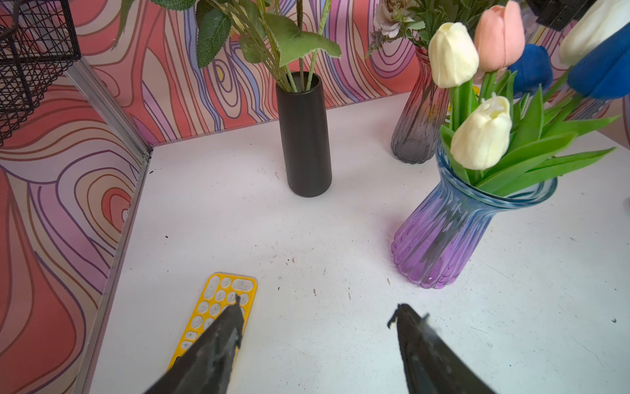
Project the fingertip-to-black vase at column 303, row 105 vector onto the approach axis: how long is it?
About 281 mm.
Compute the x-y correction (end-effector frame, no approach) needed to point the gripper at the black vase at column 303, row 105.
20 mm to the left, 50 mm up.
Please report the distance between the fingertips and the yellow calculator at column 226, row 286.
About 317 mm.
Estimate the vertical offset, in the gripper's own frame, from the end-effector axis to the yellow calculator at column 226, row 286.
202 mm down.
